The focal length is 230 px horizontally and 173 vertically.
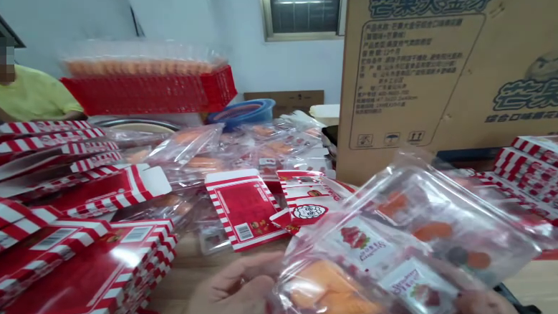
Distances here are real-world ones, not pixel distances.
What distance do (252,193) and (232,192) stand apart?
0.04m

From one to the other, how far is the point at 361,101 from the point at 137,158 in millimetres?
564

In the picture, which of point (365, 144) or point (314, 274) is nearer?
point (314, 274)

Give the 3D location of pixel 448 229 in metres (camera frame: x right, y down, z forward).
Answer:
(0.134, 0.075, 0.159)

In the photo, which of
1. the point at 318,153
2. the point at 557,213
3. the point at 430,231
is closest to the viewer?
the point at 430,231

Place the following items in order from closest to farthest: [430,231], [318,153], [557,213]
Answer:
[430,231] < [557,213] < [318,153]

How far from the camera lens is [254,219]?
45.5 cm

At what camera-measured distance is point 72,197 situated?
44.5cm

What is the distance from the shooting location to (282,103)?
2.14 m

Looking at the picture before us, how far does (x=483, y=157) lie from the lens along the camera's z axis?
0.51 meters

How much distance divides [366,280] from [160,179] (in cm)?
46.9

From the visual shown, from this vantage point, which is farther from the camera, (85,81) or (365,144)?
(85,81)

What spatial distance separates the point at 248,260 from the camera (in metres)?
0.19

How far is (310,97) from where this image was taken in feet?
6.66

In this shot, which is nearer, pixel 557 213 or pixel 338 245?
pixel 338 245

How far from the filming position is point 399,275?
15.4cm

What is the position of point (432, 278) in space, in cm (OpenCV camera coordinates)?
(11.9, 12.4, 14.8)

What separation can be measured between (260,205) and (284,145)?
328 mm

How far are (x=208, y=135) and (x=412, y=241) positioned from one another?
1.936 feet

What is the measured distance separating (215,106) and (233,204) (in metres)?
0.55

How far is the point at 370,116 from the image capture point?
45.6cm

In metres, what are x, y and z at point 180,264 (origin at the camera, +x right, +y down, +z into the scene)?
(-0.194, 0.280, 0.420)

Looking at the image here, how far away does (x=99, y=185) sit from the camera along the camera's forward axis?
470mm
